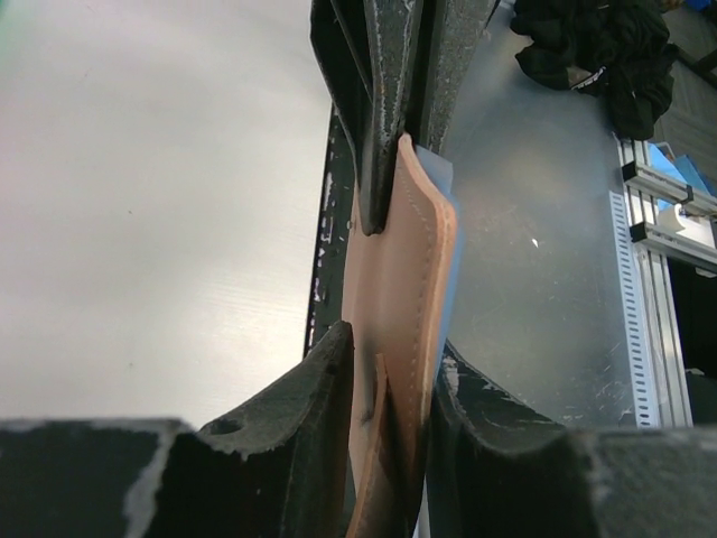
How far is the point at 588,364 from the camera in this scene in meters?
0.617

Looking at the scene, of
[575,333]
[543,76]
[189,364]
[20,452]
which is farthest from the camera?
[543,76]

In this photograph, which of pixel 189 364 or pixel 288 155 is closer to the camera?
pixel 189 364

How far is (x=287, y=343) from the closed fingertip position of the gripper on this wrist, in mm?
327

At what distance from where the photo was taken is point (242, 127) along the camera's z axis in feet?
1.682

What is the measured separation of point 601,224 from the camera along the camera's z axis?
2.353 feet

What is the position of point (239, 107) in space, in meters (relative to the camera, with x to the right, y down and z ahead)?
(-0.124, -0.170, 0.518)

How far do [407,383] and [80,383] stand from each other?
0.367 meters

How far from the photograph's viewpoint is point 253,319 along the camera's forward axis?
1.500 ft

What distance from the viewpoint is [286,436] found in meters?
0.068

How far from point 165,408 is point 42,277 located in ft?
0.465

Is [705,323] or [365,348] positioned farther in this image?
[705,323]

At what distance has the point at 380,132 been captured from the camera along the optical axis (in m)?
0.125

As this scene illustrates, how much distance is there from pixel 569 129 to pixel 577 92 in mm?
92

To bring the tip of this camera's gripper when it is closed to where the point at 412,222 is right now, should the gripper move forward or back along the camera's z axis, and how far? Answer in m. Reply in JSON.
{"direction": "back", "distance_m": 0.041}

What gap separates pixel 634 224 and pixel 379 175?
760 mm

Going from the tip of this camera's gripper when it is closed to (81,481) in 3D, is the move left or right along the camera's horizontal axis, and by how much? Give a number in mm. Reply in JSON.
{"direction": "left", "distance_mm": 27}

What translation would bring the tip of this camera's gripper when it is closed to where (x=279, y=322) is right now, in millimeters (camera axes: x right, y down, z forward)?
(-82, 31, 317)

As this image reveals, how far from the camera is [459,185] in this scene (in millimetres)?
616

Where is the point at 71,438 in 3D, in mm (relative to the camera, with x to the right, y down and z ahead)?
(-20, 12, 35)

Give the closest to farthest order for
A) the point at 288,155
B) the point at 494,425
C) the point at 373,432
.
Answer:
the point at 494,425 < the point at 373,432 < the point at 288,155

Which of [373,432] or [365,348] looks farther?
[365,348]

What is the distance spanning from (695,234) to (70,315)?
92.8 centimetres

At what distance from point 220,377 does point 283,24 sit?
0.412 metres

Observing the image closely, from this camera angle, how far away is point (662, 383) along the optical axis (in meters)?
0.668

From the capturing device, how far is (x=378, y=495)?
0.109m

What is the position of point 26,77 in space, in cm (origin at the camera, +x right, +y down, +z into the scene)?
(-28.8, -16.6, 43.9)
